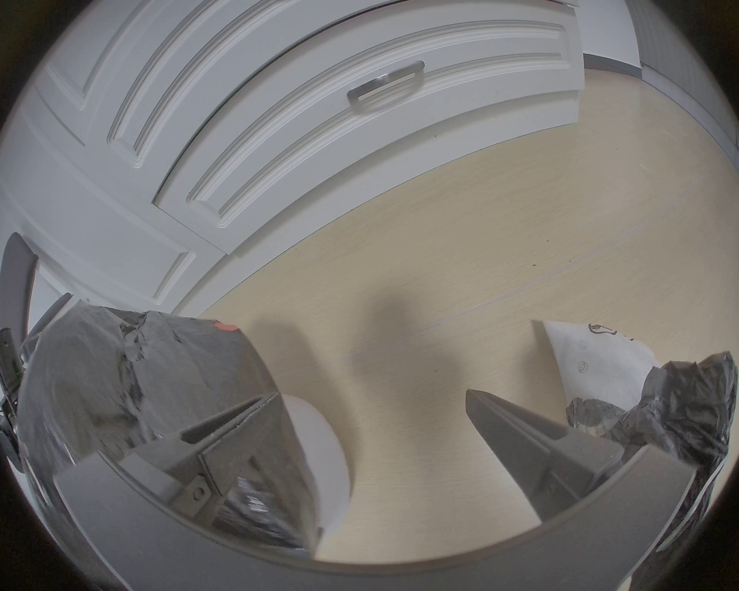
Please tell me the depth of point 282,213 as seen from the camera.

around 12.7 inches

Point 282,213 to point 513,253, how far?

around 14.0 inches

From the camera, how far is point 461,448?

around 5.6 inches

